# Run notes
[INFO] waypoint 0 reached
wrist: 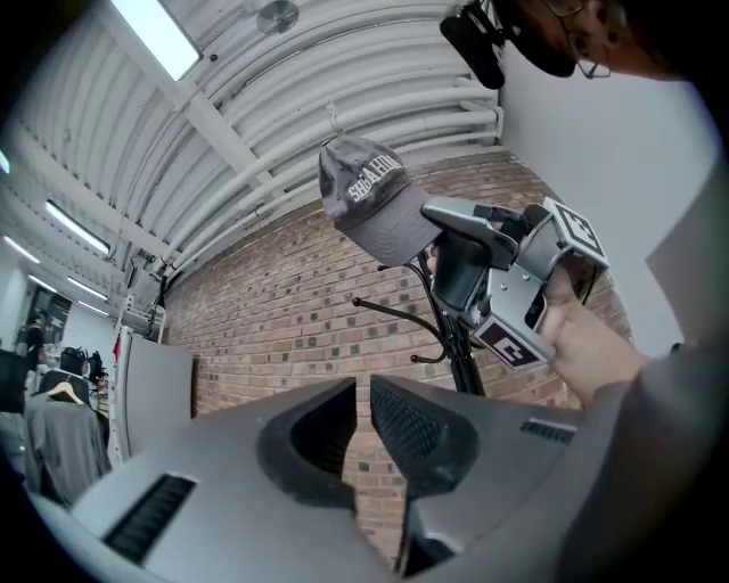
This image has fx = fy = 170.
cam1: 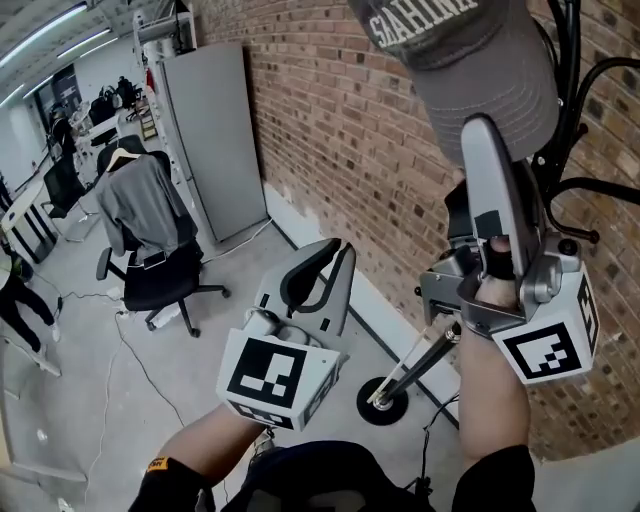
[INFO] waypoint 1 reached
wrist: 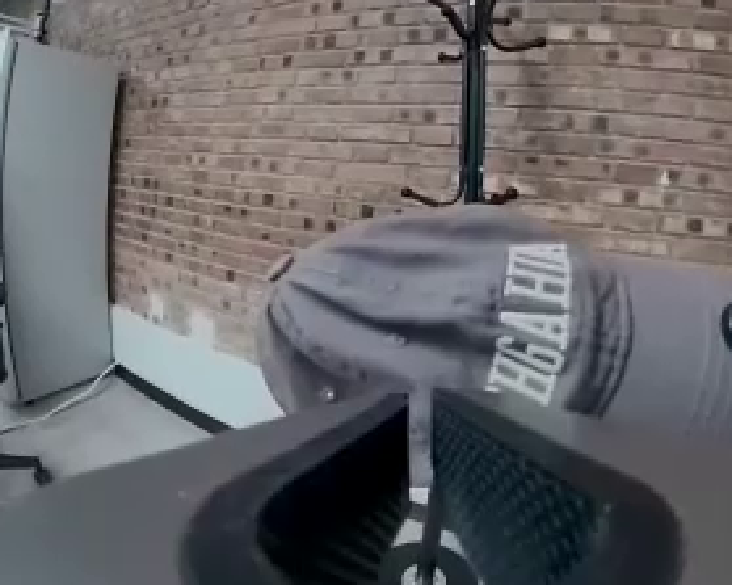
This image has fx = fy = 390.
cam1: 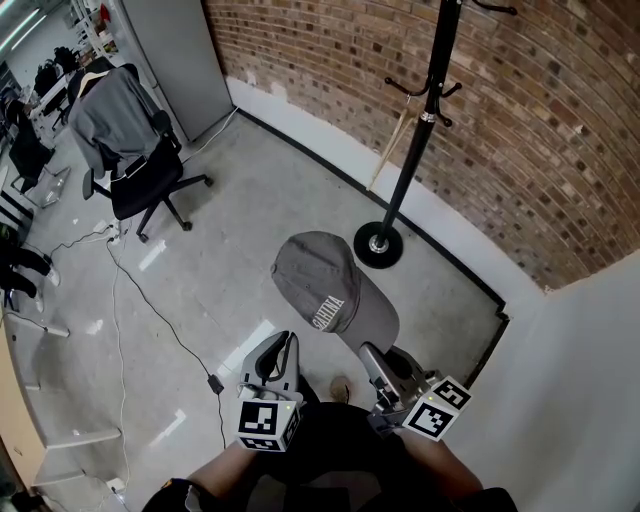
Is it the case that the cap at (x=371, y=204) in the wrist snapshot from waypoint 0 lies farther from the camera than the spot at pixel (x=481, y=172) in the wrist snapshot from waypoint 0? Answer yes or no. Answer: no
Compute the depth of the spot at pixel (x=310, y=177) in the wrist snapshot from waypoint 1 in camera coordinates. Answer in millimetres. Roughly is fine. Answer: 1271 millimeters, roughly.
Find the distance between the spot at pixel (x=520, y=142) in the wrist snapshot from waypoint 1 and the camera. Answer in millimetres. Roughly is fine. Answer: Close to 952 millimeters.
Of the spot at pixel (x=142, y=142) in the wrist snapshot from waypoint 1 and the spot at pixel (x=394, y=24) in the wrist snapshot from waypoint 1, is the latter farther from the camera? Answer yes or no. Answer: no
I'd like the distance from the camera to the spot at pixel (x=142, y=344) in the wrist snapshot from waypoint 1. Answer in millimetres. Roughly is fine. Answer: The spot at pixel (x=142, y=344) in the wrist snapshot from waypoint 1 sits about 1872 millimeters away.
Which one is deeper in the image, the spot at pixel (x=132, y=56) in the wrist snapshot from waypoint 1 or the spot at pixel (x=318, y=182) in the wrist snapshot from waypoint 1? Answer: The spot at pixel (x=132, y=56) in the wrist snapshot from waypoint 1 is more distant.
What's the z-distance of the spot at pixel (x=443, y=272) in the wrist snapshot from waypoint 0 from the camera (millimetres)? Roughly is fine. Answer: I'd estimate 181 millimeters.
